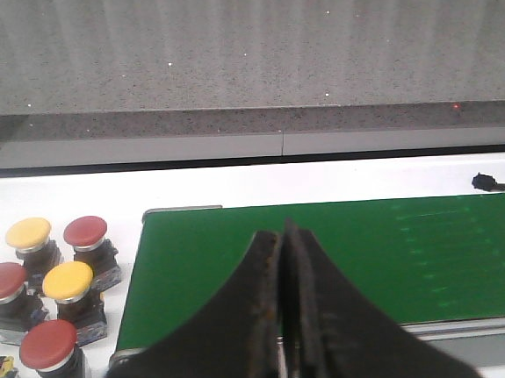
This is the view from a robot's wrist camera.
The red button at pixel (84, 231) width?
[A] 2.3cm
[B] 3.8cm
B
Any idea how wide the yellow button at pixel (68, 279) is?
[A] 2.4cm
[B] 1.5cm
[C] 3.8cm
C
